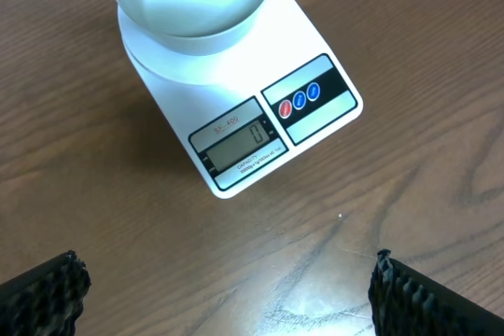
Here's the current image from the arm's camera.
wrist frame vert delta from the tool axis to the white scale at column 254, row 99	up: 1.2 cm
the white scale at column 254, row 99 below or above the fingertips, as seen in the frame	above
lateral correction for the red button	right
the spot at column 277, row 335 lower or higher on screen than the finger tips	lower
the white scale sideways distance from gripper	right: 2.0 cm
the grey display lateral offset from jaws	right: 1.7 cm
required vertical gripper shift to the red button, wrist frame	up: 0.4 cm
